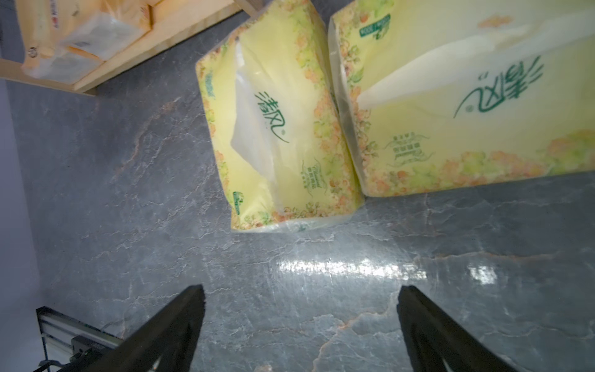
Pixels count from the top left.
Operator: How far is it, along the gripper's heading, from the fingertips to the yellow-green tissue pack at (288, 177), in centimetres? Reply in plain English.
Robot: The forward distance from the fingertips along the tool axis to the yellow-green tissue pack at (288, 177) is 4.7 centimetres.
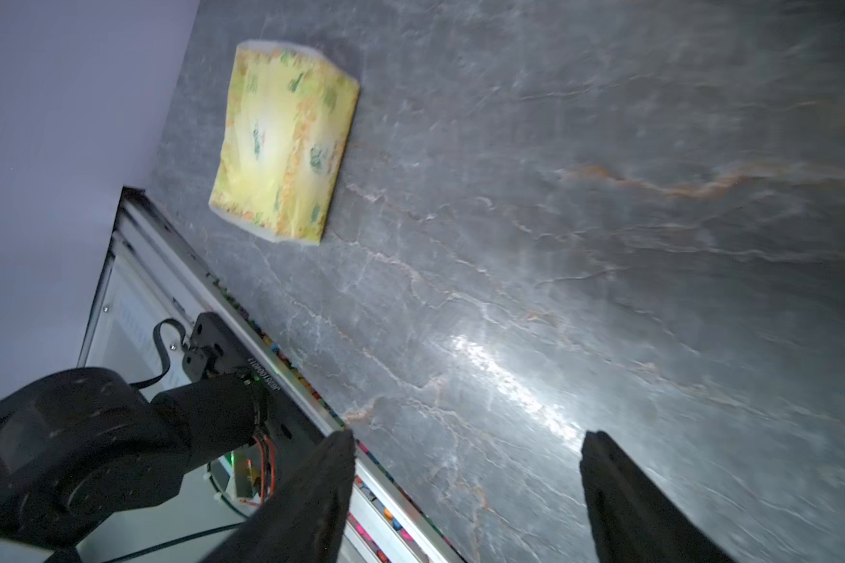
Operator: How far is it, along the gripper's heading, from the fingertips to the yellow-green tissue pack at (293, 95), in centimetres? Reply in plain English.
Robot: The forward distance from the fingertips along the tool axis to the yellow-green tissue pack at (293, 95) is 18.5 centimetres.
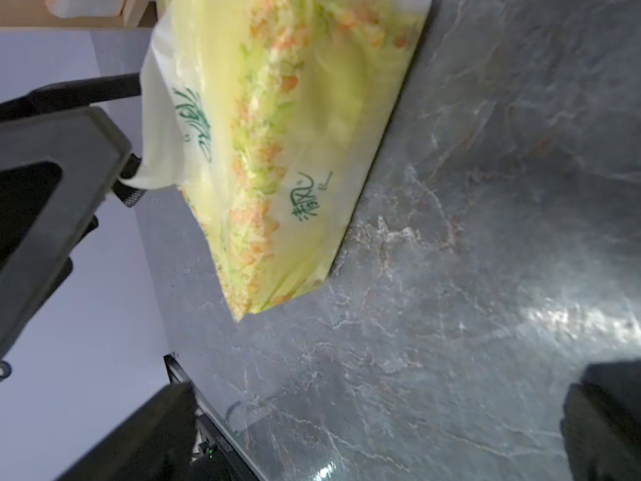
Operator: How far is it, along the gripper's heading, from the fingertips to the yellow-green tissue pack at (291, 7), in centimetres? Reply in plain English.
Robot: The forward distance from the fingertips along the tool axis to the yellow-green tissue pack at (291, 7) is 3.0 centimetres.
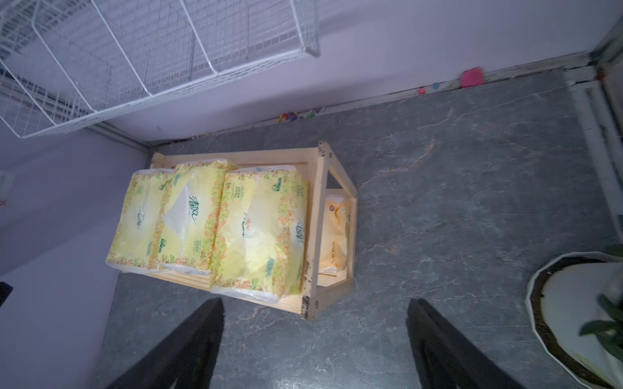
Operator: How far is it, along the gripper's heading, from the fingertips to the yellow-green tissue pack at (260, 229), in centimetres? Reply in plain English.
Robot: The forward distance from the fingertips along the tool axis to the yellow-green tissue pack at (260, 229) is 11.8 centimetres.
